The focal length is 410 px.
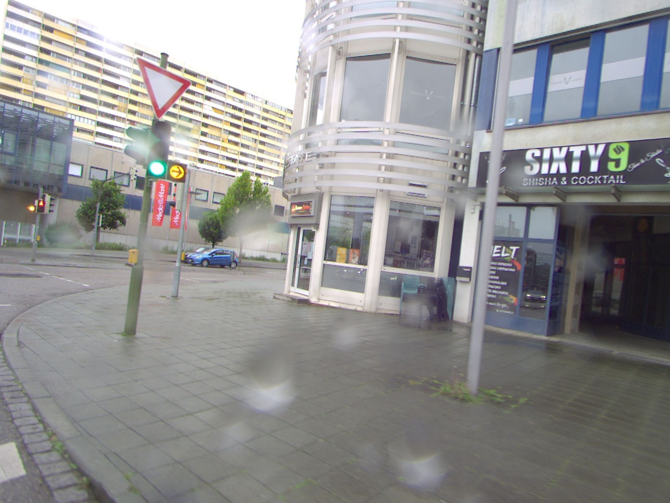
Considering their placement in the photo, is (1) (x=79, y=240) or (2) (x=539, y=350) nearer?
(2) (x=539, y=350)

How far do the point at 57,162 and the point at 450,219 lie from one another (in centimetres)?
4257

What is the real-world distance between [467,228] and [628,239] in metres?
8.35

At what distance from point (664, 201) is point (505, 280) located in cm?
361

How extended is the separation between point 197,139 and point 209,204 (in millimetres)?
53355

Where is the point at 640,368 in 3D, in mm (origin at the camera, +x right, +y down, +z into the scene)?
(5334, 1956, 6833)

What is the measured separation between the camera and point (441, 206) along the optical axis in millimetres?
11668

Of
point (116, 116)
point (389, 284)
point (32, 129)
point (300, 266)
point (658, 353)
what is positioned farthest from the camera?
point (32, 129)

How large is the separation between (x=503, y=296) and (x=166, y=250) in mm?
41474

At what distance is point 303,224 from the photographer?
1349 cm

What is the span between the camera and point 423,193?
11.1 metres

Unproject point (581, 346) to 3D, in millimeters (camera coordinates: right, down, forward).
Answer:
(5320, 1967, 8570)

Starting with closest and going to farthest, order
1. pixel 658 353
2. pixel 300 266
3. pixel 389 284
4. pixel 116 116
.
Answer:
pixel 116 116, pixel 658 353, pixel 389 284, pixel 300 266

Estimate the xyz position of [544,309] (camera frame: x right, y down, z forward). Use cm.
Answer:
(505, 133, 964)

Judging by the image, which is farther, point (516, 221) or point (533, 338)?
point (516, 221)

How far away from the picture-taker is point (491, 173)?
469 centimetres

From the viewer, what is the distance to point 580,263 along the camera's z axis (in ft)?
35.3

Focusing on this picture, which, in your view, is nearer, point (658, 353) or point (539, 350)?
point (539, 350)

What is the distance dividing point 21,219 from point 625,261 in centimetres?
5363

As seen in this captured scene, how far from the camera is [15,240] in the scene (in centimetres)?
4561

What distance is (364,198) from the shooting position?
11818 millimetres

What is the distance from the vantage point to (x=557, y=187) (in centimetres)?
861

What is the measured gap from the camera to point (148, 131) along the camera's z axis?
6.52 meters
